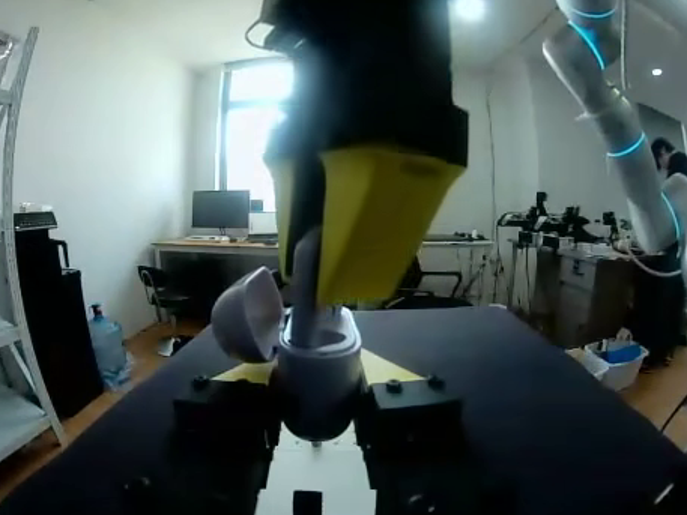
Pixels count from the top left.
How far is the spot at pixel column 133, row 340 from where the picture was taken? about 1.96 meters
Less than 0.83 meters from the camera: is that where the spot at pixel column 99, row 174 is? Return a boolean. false
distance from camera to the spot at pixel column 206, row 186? about 2.78 meters
